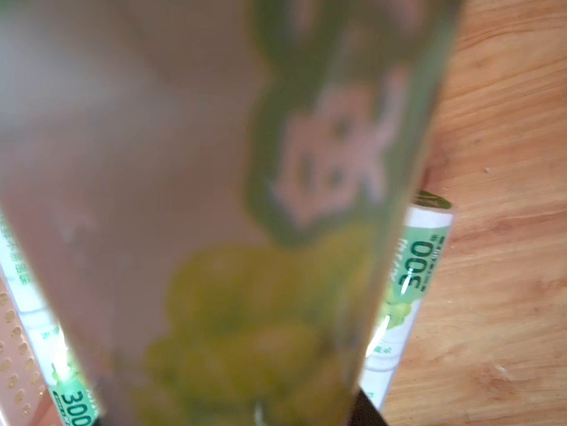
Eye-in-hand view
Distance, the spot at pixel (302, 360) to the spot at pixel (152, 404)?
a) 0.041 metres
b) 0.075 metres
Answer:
b) 0.075 metres
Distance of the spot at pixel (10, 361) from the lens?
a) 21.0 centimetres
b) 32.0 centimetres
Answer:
a) 21.0 centimetres
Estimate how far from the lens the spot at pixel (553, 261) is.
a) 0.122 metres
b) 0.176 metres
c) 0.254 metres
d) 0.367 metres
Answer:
c) 0.254 metres
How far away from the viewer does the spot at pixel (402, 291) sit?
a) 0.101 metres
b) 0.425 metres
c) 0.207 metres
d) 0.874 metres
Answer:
c) 0.207 metres
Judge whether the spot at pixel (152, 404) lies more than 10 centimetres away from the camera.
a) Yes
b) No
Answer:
b) No
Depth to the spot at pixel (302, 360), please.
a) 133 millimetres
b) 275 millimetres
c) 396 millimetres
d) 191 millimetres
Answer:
a) 133 millimetres
